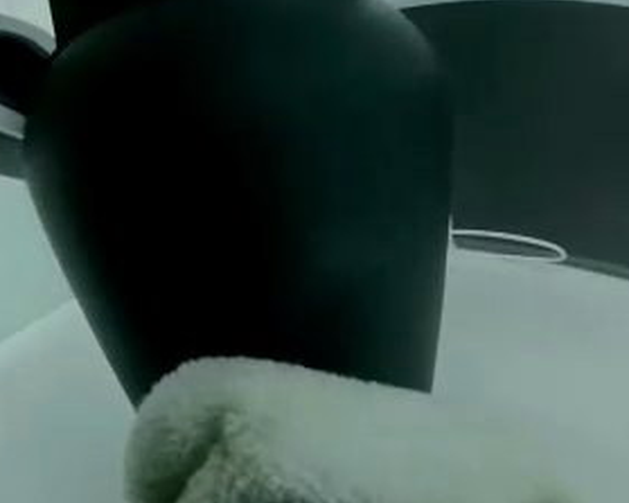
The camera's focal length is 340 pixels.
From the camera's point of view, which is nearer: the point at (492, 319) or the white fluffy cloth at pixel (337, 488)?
the white fluffy cloth at pixel (337, 488)

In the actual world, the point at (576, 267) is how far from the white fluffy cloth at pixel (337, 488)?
381 mm

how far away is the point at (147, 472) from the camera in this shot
67 mm

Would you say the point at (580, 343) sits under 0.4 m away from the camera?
yes

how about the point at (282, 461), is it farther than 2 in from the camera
yes

